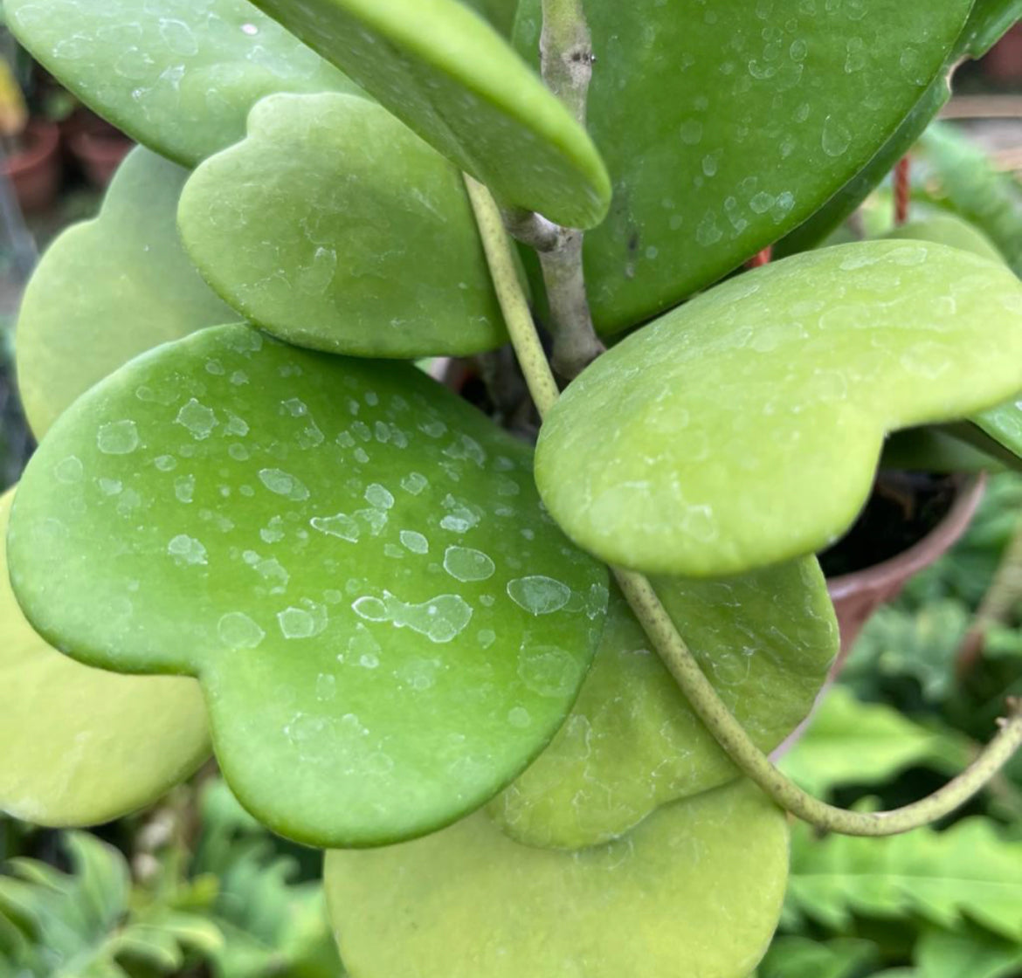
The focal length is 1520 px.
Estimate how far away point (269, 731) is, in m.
0.16
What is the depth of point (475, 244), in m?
0.20
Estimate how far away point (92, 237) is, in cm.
22.6
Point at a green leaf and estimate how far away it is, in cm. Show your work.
Position in the image: (314, 575)
Edge pixels: (58, 424), (560, 723)
Span in pixels = √((560 - 58)² + (723 - 424)²) = 584 px
True span ≈ 6.5 cm
Distance = focal length · true span / span in pixels = 1520 · 6.5 / 584 = 16.9 cm
